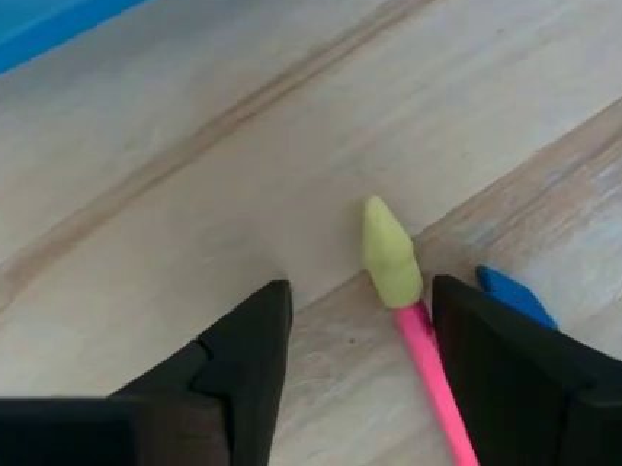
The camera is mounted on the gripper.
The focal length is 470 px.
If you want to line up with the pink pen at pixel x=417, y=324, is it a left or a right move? Right.
